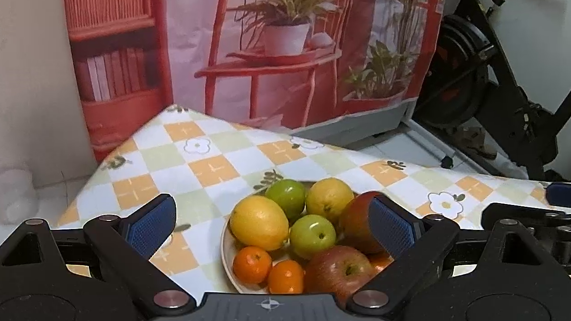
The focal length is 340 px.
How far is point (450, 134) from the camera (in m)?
1.430
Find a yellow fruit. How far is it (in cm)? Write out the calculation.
Location: (258, 223)
Edge pixels: (230, 214), (289, 230)
Size in pixels = sqrt((289 - 230)**2 + (230 - 214)**2) = 61 px
Real size ~ 6.1 cm
Distance = focal length * real size / size in pixels = 340 * 6.1 / 61 = 34.0 cm
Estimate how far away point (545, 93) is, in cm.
111.8
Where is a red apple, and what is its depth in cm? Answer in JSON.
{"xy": [339, 269], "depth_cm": 27.2}
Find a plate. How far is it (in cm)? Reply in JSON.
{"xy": [230, 245], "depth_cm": 33.3}
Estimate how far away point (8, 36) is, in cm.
73.6
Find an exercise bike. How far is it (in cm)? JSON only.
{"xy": [459, 92], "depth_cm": 127.1}
